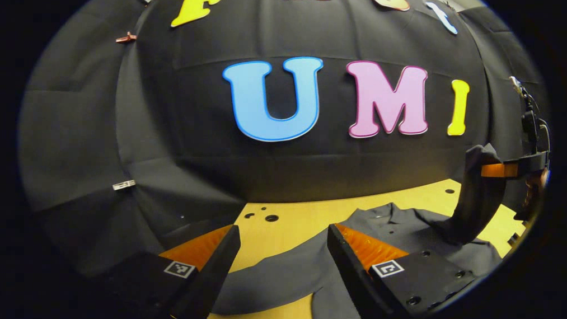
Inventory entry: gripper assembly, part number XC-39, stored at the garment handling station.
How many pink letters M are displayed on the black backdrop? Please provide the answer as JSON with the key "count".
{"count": 1}
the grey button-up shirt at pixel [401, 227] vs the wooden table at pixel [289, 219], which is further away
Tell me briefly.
That would be the wooden table.
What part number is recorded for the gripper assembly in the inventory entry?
The recorded part number is XC-39.
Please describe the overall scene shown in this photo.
A wide-angle view looks past two dark gripper fingers with orange parts towards a dark grey garment spread on a yellow surface. Behind it hangs a black backdrop decorated with large colourful letters. Part of another dark device with an orange section is visible at the right.
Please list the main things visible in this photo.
Gripper fingers, dark grey garment, yellow tabletop, black backdrop, colourful letters
